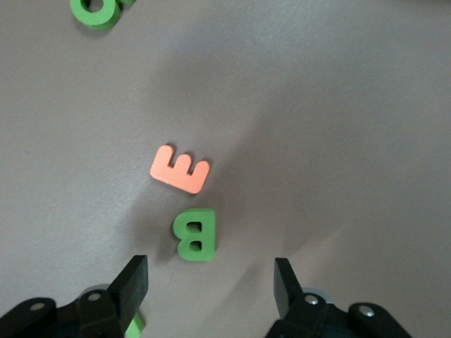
**Question:** Does the green letter at (196, 246) measure wider than 1cm across? Yes or no?
**Answer:** yes

**Question:** Compute the norm of the vector from the green letter at (196, 246) to the orange letter at (177, 176). Report lengths in cm.
**Answer:** 4.7

**Question:** How far away from the viewer does the orange letter at (177, 176) sit in cm?
**Answer:** 15.9

